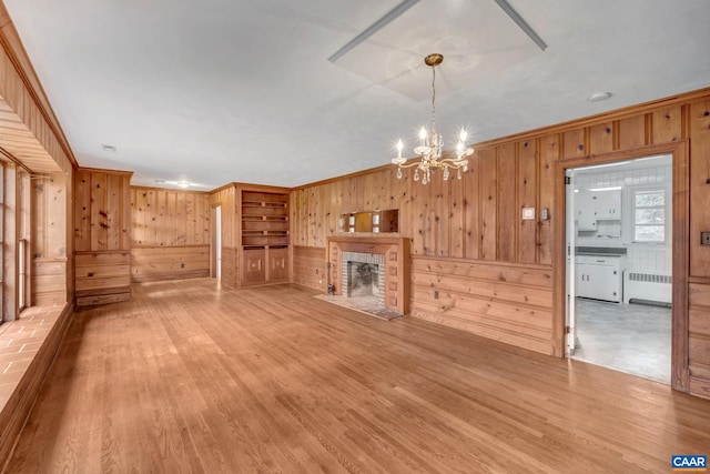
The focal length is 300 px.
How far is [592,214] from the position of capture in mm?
6152

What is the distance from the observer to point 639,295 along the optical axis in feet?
17.6

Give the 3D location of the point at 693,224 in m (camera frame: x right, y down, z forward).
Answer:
(2.78, -0.10, 2.48)

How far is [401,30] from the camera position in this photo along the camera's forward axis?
166 cm

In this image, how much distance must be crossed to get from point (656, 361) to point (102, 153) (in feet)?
23.8

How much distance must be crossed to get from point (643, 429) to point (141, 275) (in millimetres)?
9474

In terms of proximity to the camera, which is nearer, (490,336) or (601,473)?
(601,473)

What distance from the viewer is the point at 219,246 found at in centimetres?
869

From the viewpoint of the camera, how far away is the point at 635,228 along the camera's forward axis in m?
5.64

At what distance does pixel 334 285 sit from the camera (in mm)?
6289

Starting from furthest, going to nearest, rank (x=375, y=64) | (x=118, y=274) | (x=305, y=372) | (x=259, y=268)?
(x=259, y=268) → (x=118, y=274) → (x=305, y=372) → (x=375, y=64)

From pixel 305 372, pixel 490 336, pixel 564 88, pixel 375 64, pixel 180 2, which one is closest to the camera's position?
pixel 180 2

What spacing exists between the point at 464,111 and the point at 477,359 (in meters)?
2.48

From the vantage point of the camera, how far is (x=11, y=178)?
11.3 feet

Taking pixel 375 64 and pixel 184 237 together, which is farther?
pixel 184 237

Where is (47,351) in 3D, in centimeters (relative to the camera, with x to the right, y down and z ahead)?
(-292, 108, 287)

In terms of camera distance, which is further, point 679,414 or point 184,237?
point 184,237

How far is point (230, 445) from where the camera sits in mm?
1873

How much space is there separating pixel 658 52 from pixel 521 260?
216 cm

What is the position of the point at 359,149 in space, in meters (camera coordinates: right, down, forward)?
(0.07, -1.21, 4.17)

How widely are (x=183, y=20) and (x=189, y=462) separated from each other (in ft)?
8.01

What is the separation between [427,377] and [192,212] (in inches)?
320

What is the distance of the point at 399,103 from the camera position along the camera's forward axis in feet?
8.84
